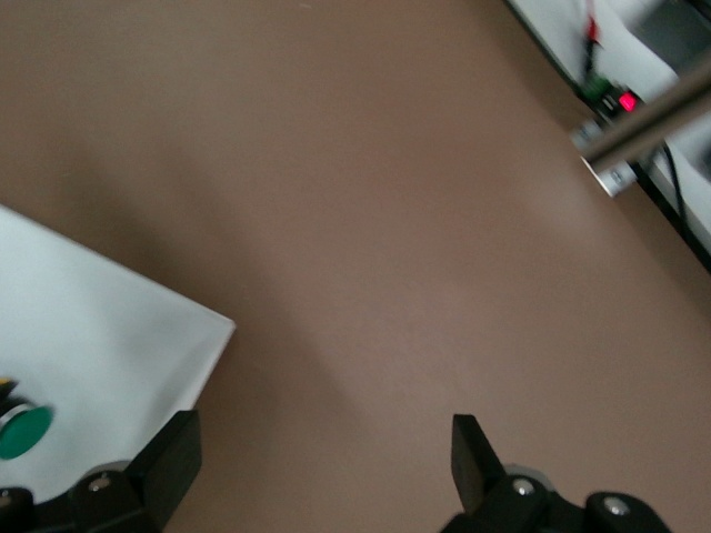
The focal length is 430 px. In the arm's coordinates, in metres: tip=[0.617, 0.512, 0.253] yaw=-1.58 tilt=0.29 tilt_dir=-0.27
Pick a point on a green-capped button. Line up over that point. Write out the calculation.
Green-capped button: at (23, 432)
Where the gripper would land: (325, 373)
Error right in the picture ≈ -0.224 m
Error up in the picture ≈ -0.032 m
Picture right, in the arm's axes = (cos(yaw), sin(yaw)) = (cos(-1.58), sin(-1.58)) = (-0.009, -1.000)
Picture up, in the arm's axes = (-sin(yaw), cos(yaw)) = (1.000, -0.009)
Move = error right × picture right + error up × picture up = -0.224 × (-0.009, -1.000) + (-0.032) × (1.000, -0.009) = (-0.030, 0.224) m
New position = tip + move = (0.617, 0.512) + (-0.030, 0.224) = (0.587, 0.736) m
Distance to move = √((-0.030)² + 0.224²) = 0.226 m
Lined up already (within 0.02 m)? 0.226 ≥ 0.02, so no
